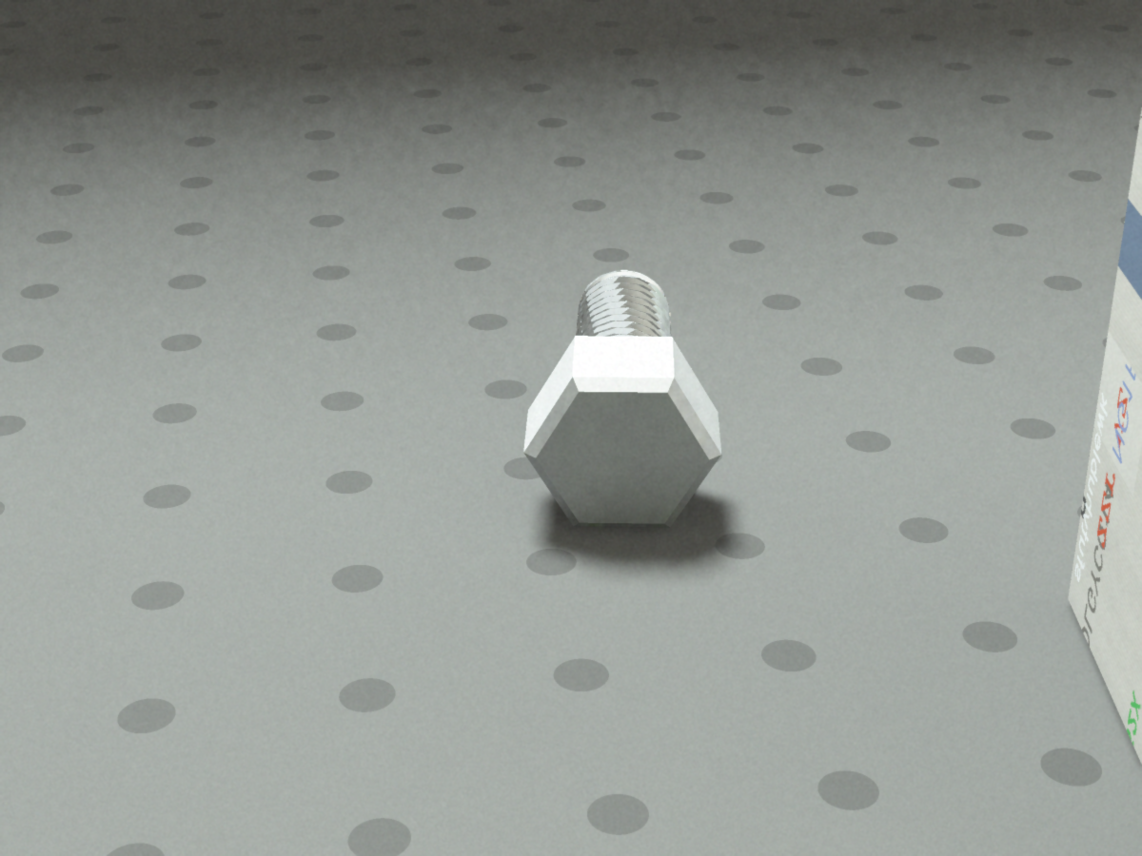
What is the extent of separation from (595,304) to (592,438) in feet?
0.134

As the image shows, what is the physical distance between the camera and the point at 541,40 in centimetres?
49.5

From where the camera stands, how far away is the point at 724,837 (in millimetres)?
207

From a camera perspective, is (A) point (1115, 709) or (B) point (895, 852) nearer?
(B) point (895, 852)

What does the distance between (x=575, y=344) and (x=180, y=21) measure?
292 millimetres

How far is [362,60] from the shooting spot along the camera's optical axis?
47.9 cm

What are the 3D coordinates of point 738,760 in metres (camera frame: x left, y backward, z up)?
(-0.020, -0.219, -0.041)

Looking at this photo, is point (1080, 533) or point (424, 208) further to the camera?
point (424, 208)

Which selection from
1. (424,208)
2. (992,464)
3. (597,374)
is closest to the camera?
(597,374)

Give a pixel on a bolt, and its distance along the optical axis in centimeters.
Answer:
[622,413], 25.6 centimeters

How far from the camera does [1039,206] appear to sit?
38.2 cm

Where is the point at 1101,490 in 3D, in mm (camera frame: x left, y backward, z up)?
(-69, -232, -8)

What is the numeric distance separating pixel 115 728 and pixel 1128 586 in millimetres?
127

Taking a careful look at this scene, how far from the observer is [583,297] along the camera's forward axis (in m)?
0.303

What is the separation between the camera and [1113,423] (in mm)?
227

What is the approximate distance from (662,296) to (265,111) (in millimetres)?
176

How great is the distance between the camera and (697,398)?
263 mm

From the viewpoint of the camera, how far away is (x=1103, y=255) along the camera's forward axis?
358 millimetres
